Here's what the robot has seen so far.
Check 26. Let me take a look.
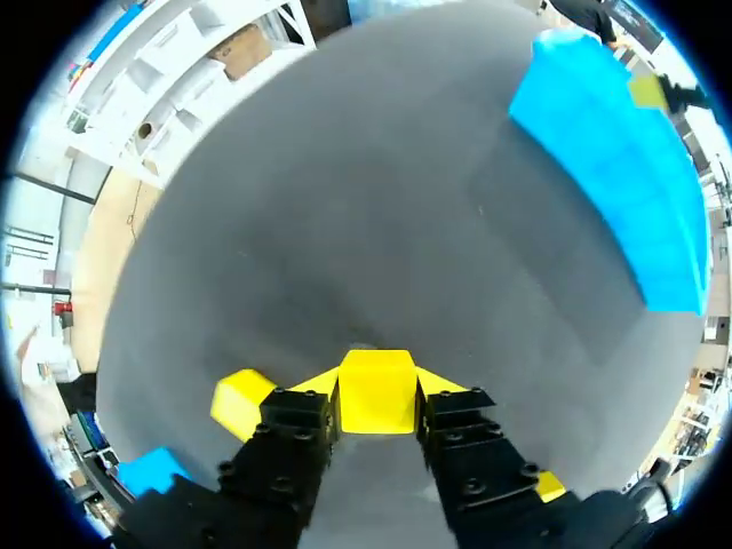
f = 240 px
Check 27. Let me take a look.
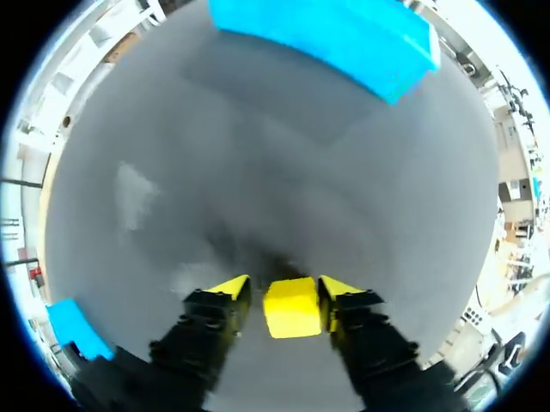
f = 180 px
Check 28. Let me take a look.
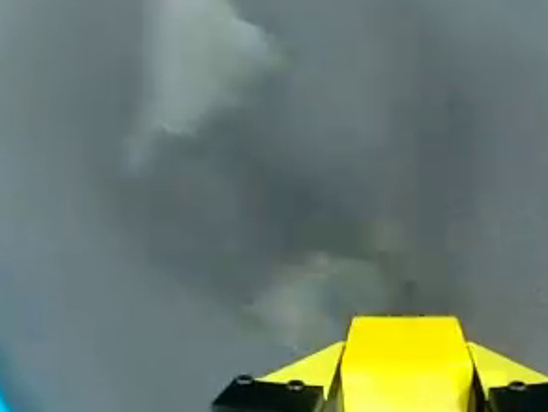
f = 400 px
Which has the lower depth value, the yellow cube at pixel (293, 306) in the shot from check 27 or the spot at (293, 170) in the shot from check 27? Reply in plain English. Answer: The yellow cube at pixel (293, 306) in the shot from check 27 sits closer.
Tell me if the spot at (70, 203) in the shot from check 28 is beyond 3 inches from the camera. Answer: Yes
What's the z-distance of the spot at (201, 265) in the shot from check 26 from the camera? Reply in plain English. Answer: Its depth is about 5.5 inches.
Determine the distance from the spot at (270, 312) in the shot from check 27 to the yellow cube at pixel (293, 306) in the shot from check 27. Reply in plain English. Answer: ~0.5 inches
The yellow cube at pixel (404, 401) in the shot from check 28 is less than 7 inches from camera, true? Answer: Yes
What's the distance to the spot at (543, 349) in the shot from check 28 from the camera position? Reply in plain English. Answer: It's roughly 4.0 inches from the lens.
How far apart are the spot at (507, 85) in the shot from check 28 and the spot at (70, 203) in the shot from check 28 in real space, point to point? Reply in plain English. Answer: My estimate is 6.8 inches.
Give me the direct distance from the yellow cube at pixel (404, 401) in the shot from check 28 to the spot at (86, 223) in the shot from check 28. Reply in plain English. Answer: Just about 5.3 inches.
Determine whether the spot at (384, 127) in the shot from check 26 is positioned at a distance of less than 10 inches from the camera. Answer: Yes
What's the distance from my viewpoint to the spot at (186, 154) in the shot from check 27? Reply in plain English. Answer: Looks like 4.8 inches.
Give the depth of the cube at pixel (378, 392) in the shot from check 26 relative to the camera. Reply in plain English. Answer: About 3.6 inches from the camera.
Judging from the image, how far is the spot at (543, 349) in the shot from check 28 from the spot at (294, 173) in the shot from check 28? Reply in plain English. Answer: It comes to 4.0 inches.
